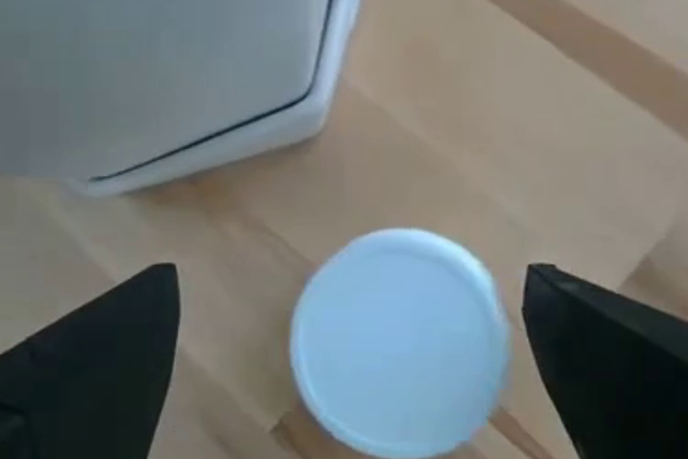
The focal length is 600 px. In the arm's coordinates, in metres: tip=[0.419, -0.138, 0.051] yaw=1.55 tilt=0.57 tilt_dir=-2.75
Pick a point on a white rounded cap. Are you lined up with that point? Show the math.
White rounded cap: pixel (400, 327)
Where the gripper would land: (363, 286)
Error right in the image ≈ 0.008 m
Error up in the image ≈ -0.007 m
Image right, in the arm's axes = (cos(yaw), sin(yaw)) = (cos(1.55), sin(1.55)) = (0.021, 1.000)
Image up, in the arm's axes = (-sin(yaw), cos(yaw)) = (-1.000, 0.021)
Move = error right × image right + error up × image up = 0.008 × (0.021, 1.000) + (-0.007) × (-1.000, 0.021) = (0.007, 0.008) m
Goal = tip + move = (0.419, -0.138) + (0.007, 0.008) = (0.426, -0.130) m
Distance to move = √(0.007² + 0.008²) = 0.011 m
Lined up (within 0.02 m)? 0.011 < 0.02, so yes
